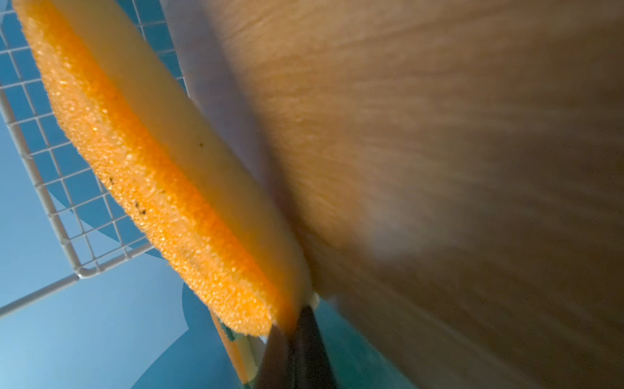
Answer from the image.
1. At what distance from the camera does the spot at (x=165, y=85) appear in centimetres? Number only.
8.3
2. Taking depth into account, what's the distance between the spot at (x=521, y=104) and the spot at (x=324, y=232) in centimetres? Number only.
5.7
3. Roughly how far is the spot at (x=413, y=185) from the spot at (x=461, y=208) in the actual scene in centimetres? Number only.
0.7
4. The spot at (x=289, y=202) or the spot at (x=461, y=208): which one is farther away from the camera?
spot at (x=289, y=202)
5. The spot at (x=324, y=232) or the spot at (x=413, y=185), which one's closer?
spot at (x=413, y=185)
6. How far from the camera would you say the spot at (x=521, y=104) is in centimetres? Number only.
3.4
